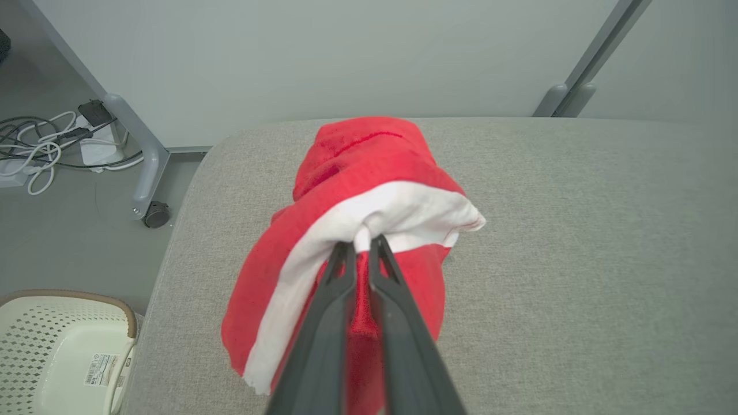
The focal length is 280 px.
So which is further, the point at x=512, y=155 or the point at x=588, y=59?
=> I'd go with the point at x=588, y=59.
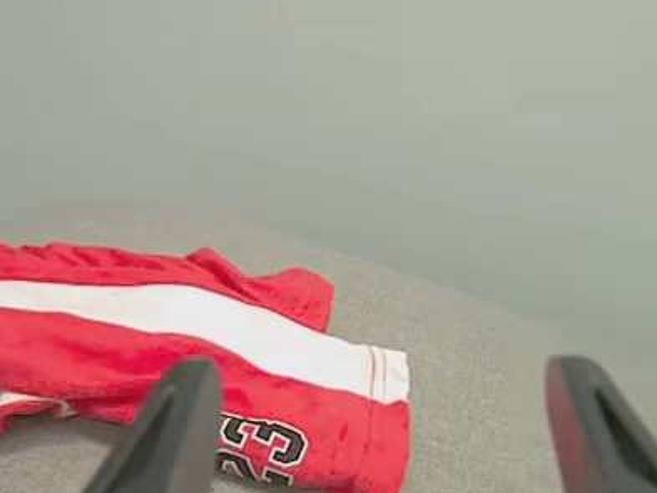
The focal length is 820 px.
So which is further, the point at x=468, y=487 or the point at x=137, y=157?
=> I'd go with the point at x=137, y=157.
